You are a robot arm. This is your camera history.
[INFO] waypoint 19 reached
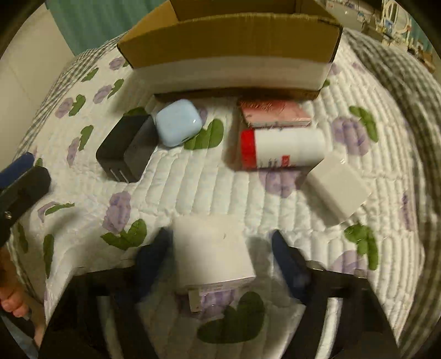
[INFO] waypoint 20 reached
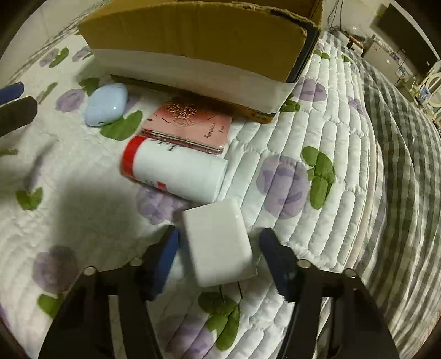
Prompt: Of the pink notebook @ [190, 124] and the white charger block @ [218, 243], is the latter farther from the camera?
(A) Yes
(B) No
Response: B

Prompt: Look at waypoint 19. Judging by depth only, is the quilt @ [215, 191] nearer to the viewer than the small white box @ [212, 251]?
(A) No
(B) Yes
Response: A

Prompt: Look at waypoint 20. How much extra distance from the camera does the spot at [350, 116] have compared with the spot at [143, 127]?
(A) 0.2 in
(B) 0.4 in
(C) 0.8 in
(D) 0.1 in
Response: C

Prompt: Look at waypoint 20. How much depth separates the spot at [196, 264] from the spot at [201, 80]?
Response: 0.8 in

